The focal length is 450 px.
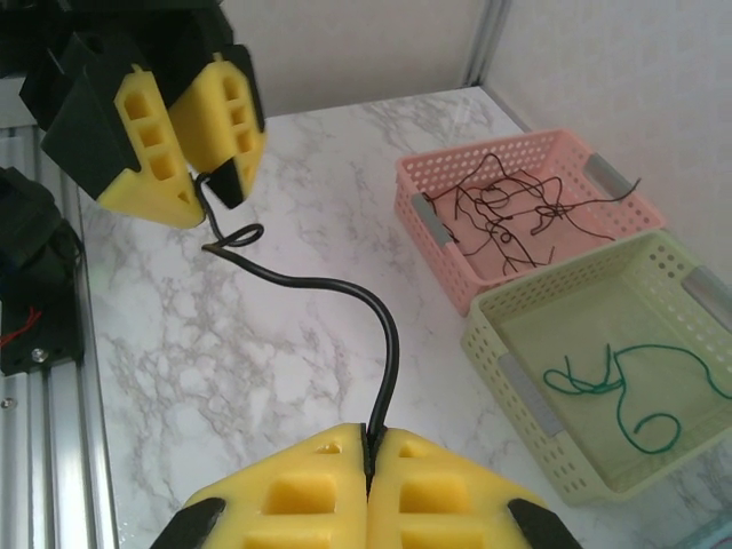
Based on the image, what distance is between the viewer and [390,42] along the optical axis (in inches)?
31.19

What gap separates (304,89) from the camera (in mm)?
791

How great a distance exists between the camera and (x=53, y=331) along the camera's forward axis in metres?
0.46

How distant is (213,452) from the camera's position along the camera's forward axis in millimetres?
417

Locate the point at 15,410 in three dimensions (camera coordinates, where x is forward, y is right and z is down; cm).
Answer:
(41.9, -32.8, 12.4)

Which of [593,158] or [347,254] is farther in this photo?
[593,158]

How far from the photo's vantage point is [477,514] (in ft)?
0.20

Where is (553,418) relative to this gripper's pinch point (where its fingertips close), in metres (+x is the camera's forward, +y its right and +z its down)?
(0.293, 0.160, 0.085)

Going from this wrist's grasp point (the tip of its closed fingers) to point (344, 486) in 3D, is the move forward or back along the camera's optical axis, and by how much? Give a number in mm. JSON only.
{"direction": "back", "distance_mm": 26}

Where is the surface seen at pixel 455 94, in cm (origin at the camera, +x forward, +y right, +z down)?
(83.9, 16.7, -34.3)

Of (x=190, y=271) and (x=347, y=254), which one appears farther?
(x=347, y=254)

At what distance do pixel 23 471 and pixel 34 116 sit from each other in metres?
0.35

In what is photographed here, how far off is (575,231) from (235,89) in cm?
56.5

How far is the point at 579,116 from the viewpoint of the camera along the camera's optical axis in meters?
0.72

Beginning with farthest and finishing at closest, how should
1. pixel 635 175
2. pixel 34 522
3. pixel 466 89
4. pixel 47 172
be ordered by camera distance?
pixel 466 89 → pixel 635 175 → pixel 47 172 → pixel 34 522

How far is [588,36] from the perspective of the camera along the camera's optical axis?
66.5 centimetres

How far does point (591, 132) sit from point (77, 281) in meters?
0.75

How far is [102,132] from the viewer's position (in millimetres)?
164

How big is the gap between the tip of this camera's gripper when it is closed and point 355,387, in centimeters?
38.7

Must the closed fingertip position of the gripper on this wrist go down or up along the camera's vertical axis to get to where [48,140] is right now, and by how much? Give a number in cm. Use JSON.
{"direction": "up", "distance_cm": 9.2}

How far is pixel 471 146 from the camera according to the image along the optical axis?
0.61 metres

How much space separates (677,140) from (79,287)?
0.76 meters

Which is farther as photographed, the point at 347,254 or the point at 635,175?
the point at 635,175

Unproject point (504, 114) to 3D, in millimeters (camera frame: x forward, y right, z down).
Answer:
(815, 252, -296)

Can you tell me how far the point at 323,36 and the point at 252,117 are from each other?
60.6 centimetres

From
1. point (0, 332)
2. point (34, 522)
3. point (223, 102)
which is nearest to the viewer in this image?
point (223, 102)

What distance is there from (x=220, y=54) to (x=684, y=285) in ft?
1.85
